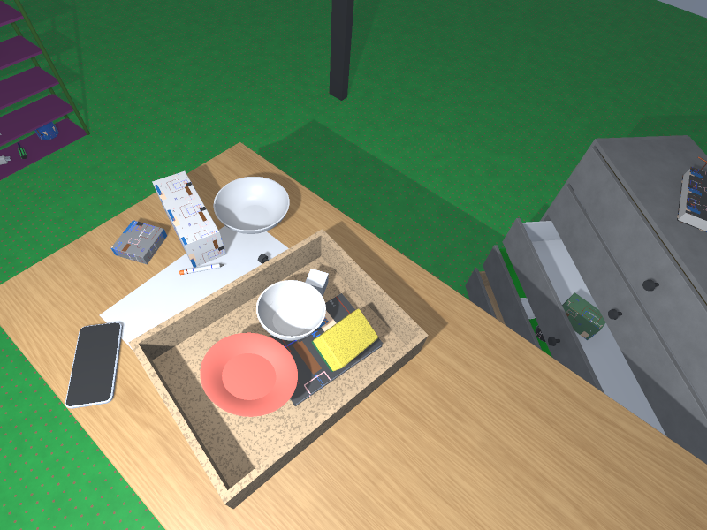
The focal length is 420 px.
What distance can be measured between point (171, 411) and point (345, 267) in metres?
0.390

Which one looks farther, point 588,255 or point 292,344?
point 588,255

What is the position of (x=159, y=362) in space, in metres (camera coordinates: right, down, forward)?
(-0.343, 0.173, 0.740)

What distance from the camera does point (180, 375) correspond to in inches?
28.72

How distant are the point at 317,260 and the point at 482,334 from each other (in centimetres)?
36.7

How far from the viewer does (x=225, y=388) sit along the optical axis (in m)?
0.647

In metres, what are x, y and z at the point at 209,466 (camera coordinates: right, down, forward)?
(-0.202, 0.284, 0.588)

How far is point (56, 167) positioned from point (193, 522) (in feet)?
6.350

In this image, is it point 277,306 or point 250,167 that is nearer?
point 277,306

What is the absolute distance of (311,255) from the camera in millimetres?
869

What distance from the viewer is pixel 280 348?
0.719 m

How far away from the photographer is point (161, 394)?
0.639 meters

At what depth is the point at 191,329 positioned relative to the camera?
759 millimetres

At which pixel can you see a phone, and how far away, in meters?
(95, 366), 0.723 meters

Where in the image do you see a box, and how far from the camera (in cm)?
[139, 242], 85.6 cm

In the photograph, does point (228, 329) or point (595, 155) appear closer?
point (228, 329)

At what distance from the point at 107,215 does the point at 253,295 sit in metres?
1.333

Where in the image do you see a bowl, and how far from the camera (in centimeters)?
(251, 205), 96.5 centimeters

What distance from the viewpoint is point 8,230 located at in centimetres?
171.8

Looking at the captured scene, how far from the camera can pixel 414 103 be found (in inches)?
95.83
